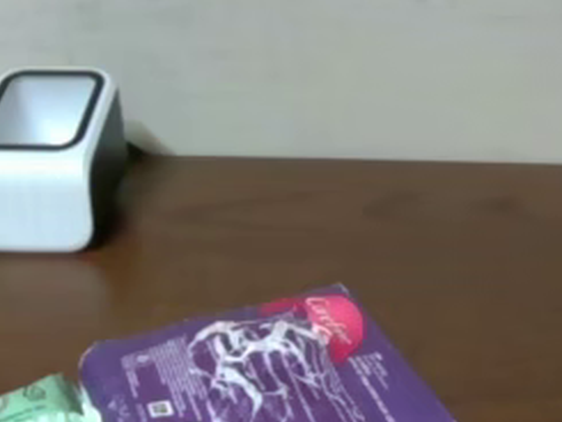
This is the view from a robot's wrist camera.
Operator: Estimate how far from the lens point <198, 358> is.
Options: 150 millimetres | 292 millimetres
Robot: 292 millimetres
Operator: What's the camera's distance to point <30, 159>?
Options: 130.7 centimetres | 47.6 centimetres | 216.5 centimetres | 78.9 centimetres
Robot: 47.6 centimetres
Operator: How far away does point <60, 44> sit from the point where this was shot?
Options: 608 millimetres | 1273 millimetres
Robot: 608 millimetres
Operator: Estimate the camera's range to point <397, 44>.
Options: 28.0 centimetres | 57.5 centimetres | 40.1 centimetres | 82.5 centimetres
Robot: 57.5 centimetres
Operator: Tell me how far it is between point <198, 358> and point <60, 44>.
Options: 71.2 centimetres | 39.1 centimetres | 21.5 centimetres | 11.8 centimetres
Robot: 39.1 centimetres
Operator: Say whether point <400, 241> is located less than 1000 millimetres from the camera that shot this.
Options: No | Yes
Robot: Yes
